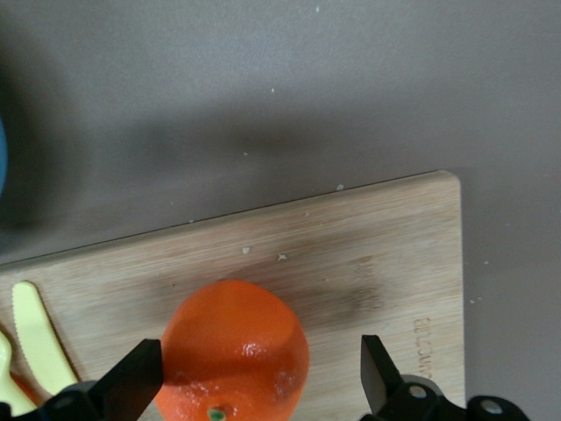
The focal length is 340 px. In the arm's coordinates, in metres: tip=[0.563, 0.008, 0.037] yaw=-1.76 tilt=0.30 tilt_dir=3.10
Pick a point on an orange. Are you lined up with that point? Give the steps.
Orange: at (237, 353)
Spot straight below the gripper: (262, 342)
Gap right in the image: about -0.010 m
Gap up in the image: about 0.014 m, after correcting for the viewing angle (in raw pixels, the point is below the landing spot)
Image right, in the arm's axes = (cos(yaw), sin(yaw)) = (cos(-1.76), sin(-1.76)) = (-0.188, -0.982)
Image up, in the arm's axes = (-sin(yaw), cos(yaw)) = (0.982, -0.188)
Move = gap right * image right + gap up * image up = -0.010 * (-0.188, -0.982) + 0.014 * (0.982, -0.188) = (0.016, 0.007) m
Goal = tip + move = (0.563, 0.008) + (0.016, 0.007) = (0.579, 0.015) m
Length of the move = sqrt(0.016^2 + 0.007^2) = 0.017 m
Lined up (within 0.02 m)? 0.017 < 0.02, so yes
